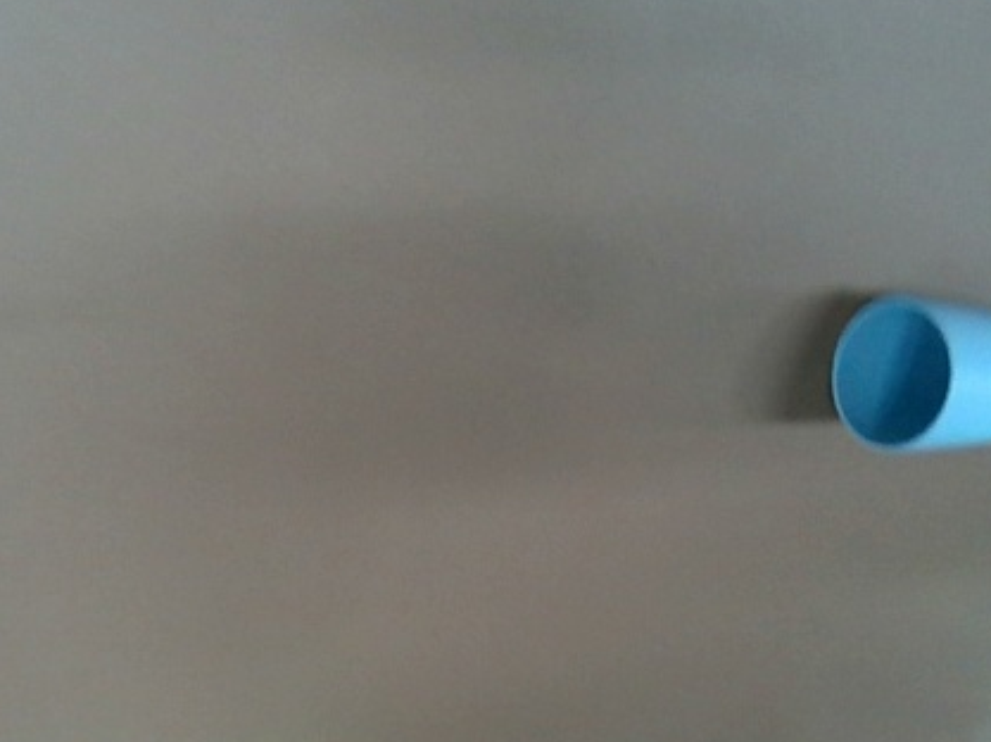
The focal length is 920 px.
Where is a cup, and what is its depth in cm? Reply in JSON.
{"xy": [989, 374], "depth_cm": 45.2}
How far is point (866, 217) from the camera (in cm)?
47.2
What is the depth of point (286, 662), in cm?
54.5
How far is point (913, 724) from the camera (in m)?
0.693
